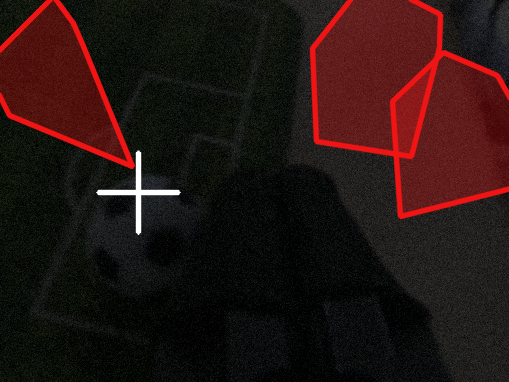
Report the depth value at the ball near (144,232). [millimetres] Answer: 97 millimetres
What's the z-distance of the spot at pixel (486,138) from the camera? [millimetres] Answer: 161 millimetres
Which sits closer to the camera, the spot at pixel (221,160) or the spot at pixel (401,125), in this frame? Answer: The spot at pixel (221,160)
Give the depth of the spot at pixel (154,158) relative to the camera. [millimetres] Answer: 133 millimetres
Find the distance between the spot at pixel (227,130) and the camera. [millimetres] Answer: 144 millimetres
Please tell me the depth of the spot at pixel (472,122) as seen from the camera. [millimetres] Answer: 166 millimetres
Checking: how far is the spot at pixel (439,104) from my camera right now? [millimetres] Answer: 169 millimetres
